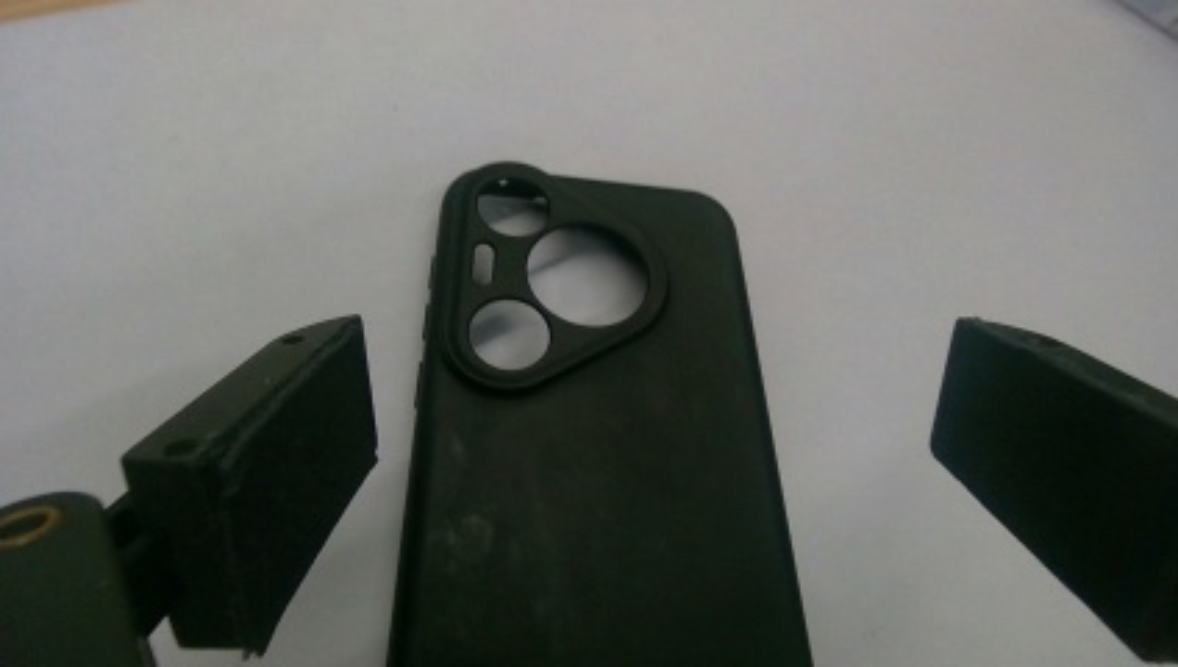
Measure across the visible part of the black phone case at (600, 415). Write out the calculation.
Real size ≈ 7.6 cm
Edge pixels: (418, 415), (765, 415)
Apparent size = 765 - 418 = 347 px
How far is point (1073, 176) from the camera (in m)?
0.218
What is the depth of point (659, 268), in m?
0.149
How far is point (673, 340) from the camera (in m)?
0.141
